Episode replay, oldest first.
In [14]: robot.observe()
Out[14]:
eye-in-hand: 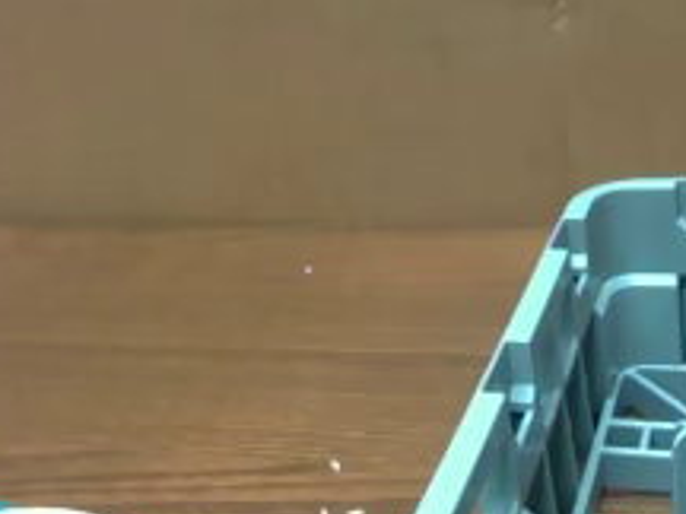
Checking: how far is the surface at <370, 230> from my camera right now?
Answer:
approx. 67.9 cm
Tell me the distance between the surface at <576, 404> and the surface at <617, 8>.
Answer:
approx. 28.4 cm
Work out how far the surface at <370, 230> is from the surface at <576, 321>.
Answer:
approx. 31.6 cm
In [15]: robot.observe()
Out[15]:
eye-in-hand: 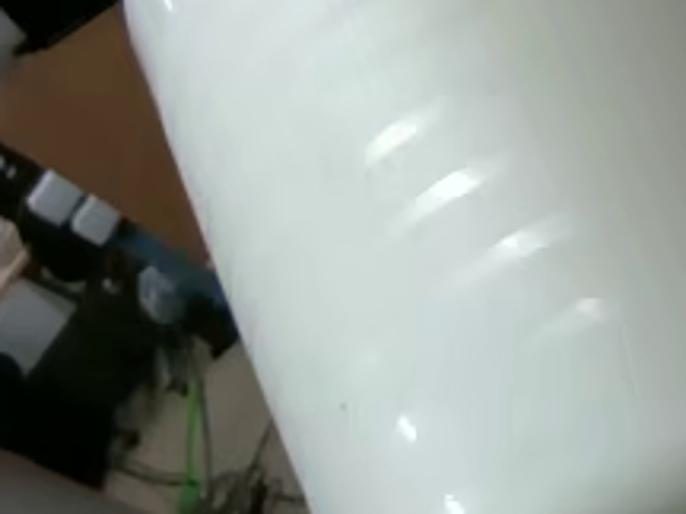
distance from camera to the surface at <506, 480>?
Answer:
approx. 6.9 cm
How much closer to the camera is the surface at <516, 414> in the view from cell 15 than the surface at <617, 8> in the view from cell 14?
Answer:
49.8 cm
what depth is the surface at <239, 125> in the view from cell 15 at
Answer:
approx. 9.1 cm
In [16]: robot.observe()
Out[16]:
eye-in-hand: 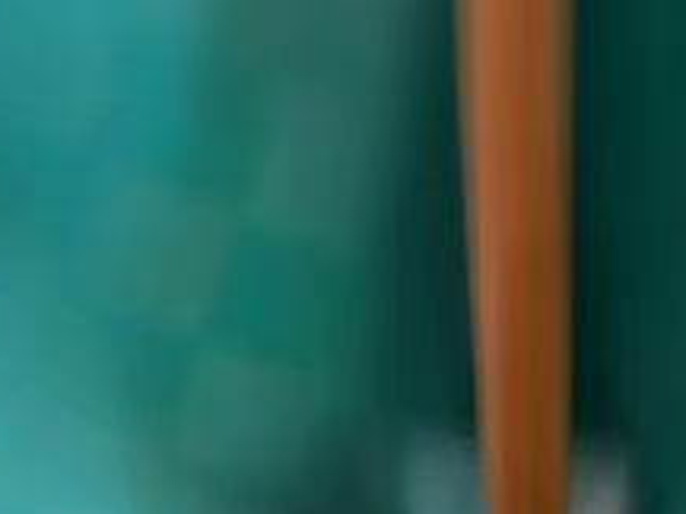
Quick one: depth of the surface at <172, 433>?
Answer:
approx. 9.7 cm
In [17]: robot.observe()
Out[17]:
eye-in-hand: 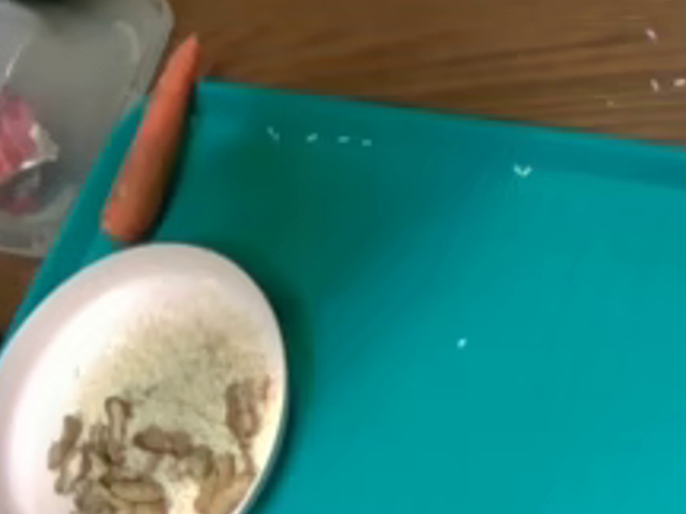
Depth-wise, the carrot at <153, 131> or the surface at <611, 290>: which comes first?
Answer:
the surface at <611, 290>
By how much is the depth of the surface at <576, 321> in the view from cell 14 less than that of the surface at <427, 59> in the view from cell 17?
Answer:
21.3 cm
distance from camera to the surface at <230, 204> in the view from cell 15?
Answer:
approx. 9.3 cm
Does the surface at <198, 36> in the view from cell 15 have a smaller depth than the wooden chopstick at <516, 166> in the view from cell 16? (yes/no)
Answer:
no
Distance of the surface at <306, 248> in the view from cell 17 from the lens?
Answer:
approx. 56.1 cm
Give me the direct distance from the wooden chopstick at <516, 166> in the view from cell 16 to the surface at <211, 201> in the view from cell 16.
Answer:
approx. 2.6 cm
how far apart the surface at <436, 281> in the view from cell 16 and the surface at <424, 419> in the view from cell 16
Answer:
approx. 1.3 cm
